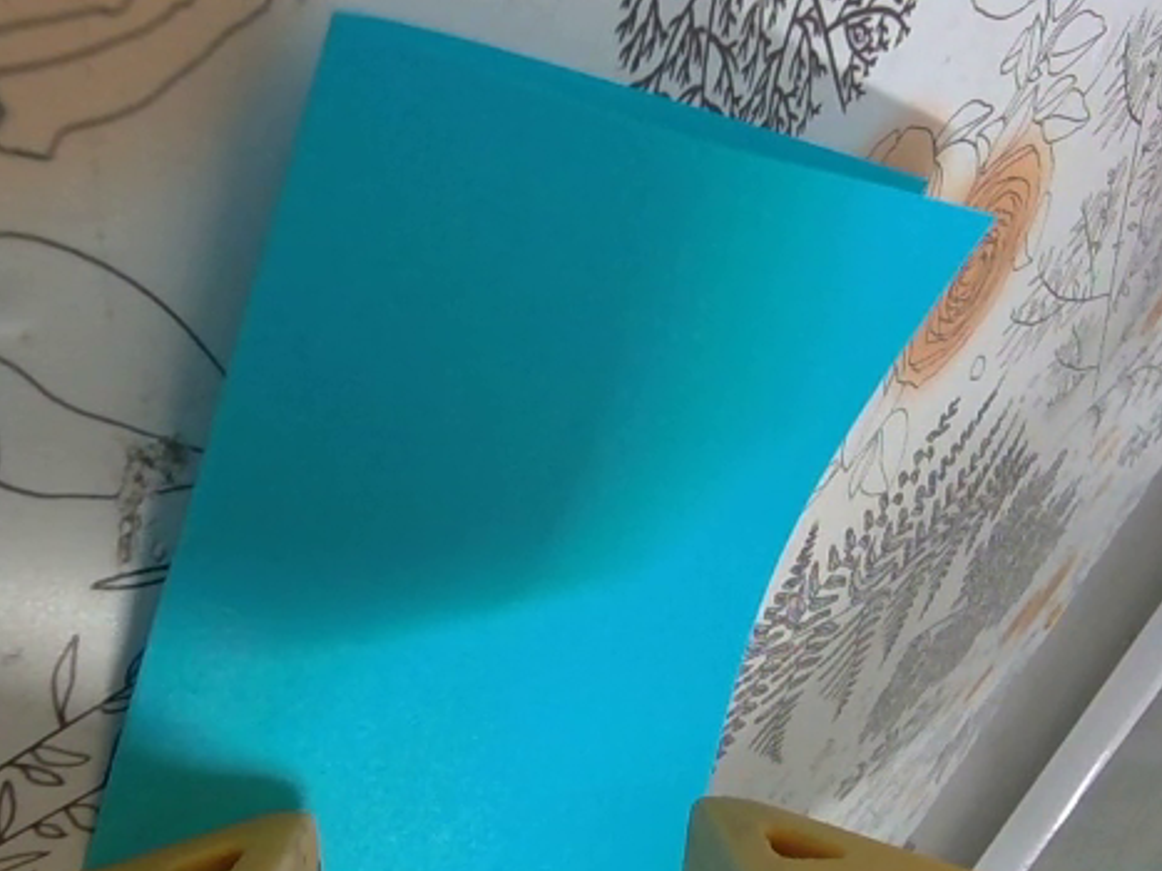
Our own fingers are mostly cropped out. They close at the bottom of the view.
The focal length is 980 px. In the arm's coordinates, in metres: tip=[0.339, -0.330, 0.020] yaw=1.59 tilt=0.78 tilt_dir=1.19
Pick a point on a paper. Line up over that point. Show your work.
Paper: at (541, 513)
Going straight down, the gripper lands at: (425, 776)
Offset right in the image ≈ 0.016 m
Offset up in the image ≈ 0.027 m
Image right, in the arm's axes = (cos(yaw), sin(yaw)) = (cos(1.59), sin(1.59)) = (-0.019, 1.000)
Image up, in the arm's axes = (-sin(yaw), cos(yaw)) = (-1.000, -0.019)
Move = offset right × image right + offset up × image up = 0.016 × (-0.019, 1.000) + 0.027 × (-1.000, -0.019) = (-0.027, 0.015) m
Target = tip + move = (0.339, -0.330) + (-0.027, 0.015) = (0.312, -0.315) m
Distance to move = √((-0.027)² + 0.015²) = 0.031 m
Lined up already (within 0.02 m)? 0.031 ≥ 0.02, so no
